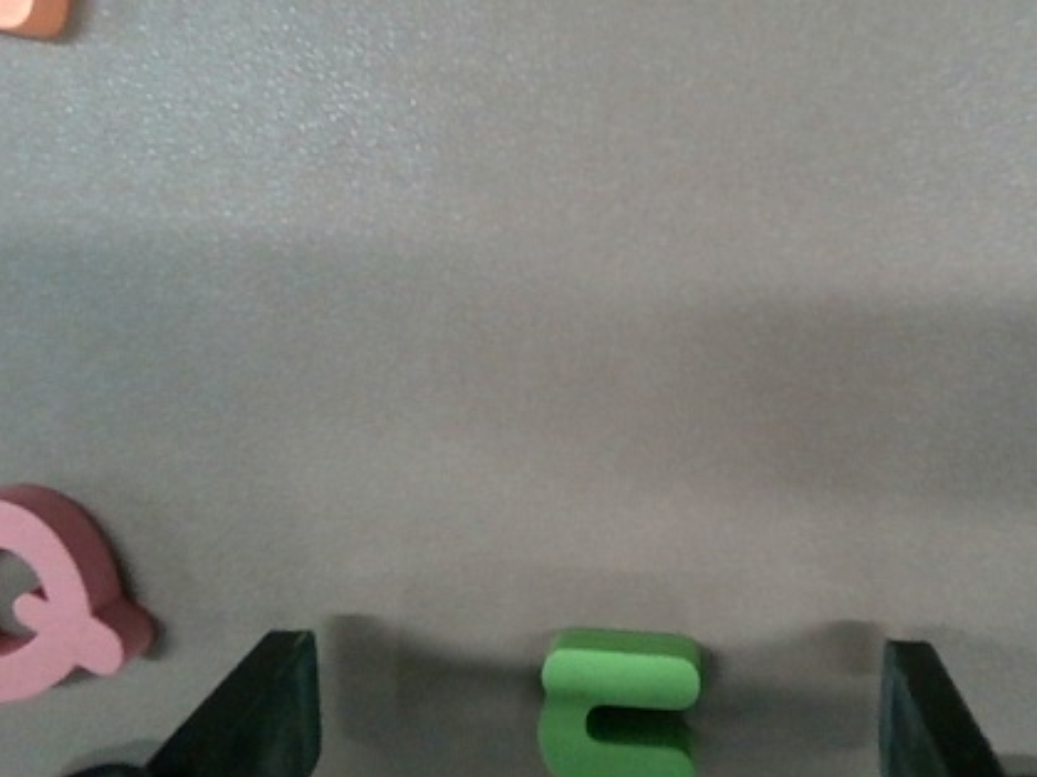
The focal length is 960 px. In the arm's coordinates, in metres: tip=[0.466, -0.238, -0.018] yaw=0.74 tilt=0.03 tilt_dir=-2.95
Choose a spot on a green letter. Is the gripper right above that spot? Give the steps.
Green letter: pixel (619, 713)
Where the gripper would land: (601, 684)
Offset right in the image: about 0.005 m
Offset up in the image: about 0.001 m
Image right, in the arm's axes = (cos(yaw), sin(yaw)) = (cos(0.74), sin(0.74)) = (0.738, 0.674)
Image up, in the arm's axes = (-sin(yaw), cos(yaw)) = (-0.674, 0.738)
Move = offset right * image right + offset up * image up = 0.005 * (0.738, 0.674) + 0.001 * (-0.674, 0.738) = (0.003, 0.004) m
New position = tip + move = (0.466, -0.238) + (0.003, 0.004) = (0.469, -0.234) m
Distance to move = sqrt(0.003^2 + 0.004^2) = 0.005 m
Lined up (within 0.02 m)? 0.005 < 0.02, so yes
